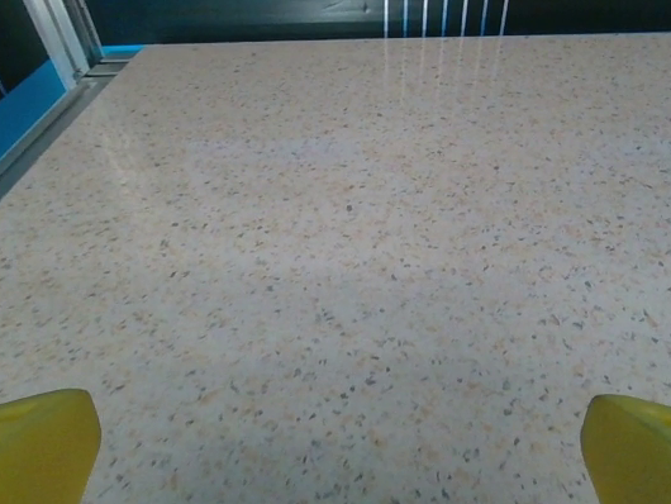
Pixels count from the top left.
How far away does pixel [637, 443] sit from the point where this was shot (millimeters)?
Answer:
78 millimeters
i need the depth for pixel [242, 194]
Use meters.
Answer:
0.295 meters
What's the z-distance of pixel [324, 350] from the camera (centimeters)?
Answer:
21.3 centimeters
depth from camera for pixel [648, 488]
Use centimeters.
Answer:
7.6 centimeters
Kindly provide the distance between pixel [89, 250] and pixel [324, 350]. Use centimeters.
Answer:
14.8 centimeters
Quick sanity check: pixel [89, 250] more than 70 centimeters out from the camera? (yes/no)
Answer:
no
